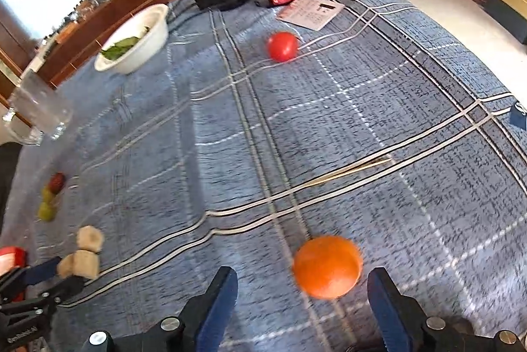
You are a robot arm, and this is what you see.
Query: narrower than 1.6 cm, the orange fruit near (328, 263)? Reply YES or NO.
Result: NO
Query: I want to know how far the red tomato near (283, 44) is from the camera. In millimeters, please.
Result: ~223 mm
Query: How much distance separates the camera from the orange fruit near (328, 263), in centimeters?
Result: ~12.8 cm
